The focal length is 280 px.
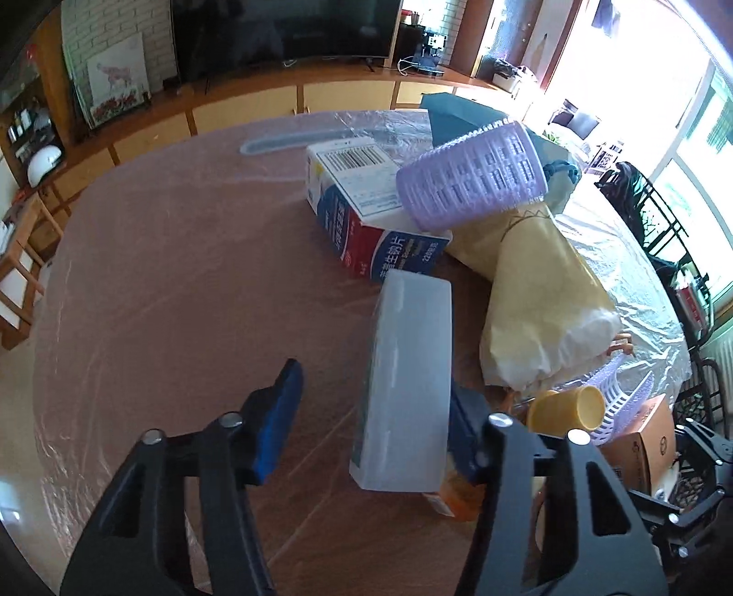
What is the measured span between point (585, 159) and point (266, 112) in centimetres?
287.9

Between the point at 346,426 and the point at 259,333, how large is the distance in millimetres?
65

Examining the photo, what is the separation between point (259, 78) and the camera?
1.07m

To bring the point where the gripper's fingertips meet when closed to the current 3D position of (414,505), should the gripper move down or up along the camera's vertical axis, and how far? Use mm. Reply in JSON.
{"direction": "down", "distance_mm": 63}

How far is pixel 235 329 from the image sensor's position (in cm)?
13.8

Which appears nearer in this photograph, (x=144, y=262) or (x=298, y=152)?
(x=144, y=262)

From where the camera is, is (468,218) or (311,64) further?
(311,64)

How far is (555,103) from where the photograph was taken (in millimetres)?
1704

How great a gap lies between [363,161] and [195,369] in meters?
0.15

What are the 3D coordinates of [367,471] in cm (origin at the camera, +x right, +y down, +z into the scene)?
(0.1, 5.1, 7.1)

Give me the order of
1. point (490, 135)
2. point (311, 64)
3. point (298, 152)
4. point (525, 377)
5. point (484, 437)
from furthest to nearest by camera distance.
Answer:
point (311, 64), point (298, 152), point (525, 377), point (490, 135), point (484, 437)

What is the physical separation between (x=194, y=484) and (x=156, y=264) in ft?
0.45

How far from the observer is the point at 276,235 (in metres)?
0.17

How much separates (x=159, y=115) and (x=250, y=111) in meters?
0.49

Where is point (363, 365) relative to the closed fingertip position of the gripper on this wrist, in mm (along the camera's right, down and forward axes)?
(0, -2, 8)

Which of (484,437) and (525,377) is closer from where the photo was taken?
(484,437)

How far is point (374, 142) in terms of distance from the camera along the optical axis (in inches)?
6.53

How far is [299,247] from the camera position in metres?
0.17

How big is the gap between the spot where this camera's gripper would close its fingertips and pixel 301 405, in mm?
34

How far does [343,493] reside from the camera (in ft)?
0.35

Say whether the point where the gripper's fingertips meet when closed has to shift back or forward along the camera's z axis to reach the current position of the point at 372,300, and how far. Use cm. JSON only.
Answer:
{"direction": "forward", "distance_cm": 2.7}

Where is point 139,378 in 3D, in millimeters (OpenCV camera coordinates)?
(-124, 43, 113)

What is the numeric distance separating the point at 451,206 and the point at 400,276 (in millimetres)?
50

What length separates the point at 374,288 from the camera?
0.16 meters

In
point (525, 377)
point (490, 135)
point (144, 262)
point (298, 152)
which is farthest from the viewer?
point (298, 152)

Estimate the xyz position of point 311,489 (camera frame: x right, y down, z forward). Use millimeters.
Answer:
(-24, 86, 105)

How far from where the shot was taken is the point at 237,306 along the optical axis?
14.5 cm
